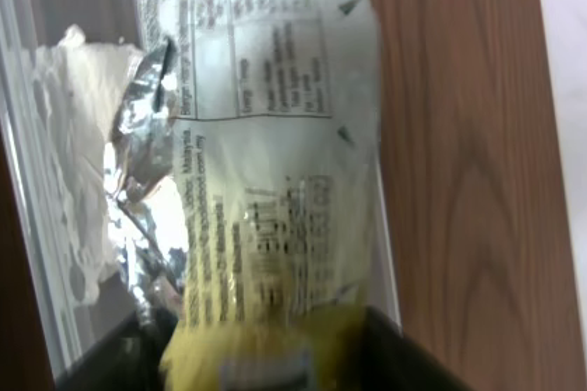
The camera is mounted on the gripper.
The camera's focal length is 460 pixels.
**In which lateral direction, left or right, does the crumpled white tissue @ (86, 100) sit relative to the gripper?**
Left, that's it.

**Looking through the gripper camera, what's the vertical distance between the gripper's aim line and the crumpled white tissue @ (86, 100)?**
Nudge it 2 mm up.

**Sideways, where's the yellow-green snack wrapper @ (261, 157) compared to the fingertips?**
It's 3 mm to the right.

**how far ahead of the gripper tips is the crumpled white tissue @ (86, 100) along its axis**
Something like 154 mm.

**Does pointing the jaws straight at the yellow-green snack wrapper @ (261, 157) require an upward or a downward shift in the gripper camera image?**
Up, in the camera frame.

